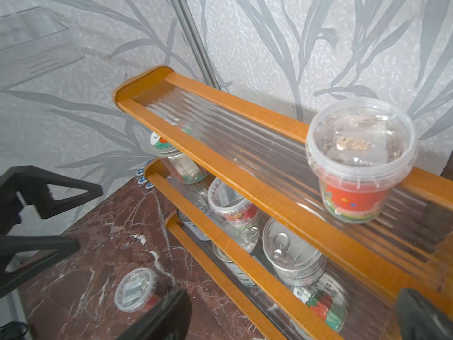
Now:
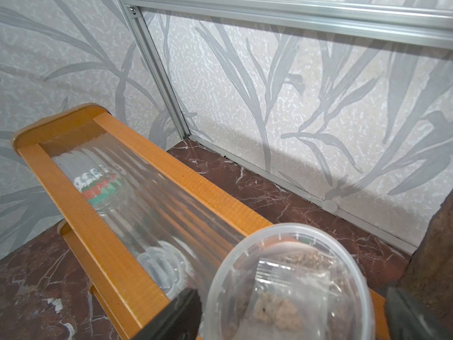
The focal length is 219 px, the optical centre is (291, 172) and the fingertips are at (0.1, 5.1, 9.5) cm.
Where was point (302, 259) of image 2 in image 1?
[364, 121]
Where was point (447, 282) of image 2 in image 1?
out of view
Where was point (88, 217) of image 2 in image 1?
[185, 137]
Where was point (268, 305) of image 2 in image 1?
[344, 141]
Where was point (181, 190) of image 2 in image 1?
[249, 119]
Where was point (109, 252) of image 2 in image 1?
[209, 156]
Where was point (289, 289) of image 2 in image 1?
[358, 134]
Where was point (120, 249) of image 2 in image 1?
[217, 155]
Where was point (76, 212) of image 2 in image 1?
[176, 135]
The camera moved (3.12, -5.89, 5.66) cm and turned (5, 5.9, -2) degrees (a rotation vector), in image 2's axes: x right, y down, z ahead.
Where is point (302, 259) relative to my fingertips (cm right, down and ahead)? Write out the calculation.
Same point in image 1: (364, 121)
Lens distortion: small, but non-square pixels can throw off triangulation
Estimated depth ≈ 10.3 cm
Right of the camera ≈ 0.5 cm
Down from the camera ≈ 3.8 cm
From the fingertips = (right, down, depth) - fingertips = (0.5, 3.8, 10.3) - (0.1, 5.1, 9.5) = (0.4, -1.3, 0.8) cm
Would the fingertips close on that exact spot? maybe
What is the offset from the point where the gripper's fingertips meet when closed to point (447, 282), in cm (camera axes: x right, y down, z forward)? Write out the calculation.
Same point in image 1: out of view, so can't triangulate
Estimated depth ≈ 19.3 cm
Right of the camera ≈ 13.8 cm
Down from the camera ≈ 9.0 cm
From the fingertips = (right, down, depth) - fingertips = (13.8, 9.0, 19.3) - (0.1, 5.1, 9.5) = (13.7, 3.9, 9.8) cm
Would the fingertips close on that exact spot? no
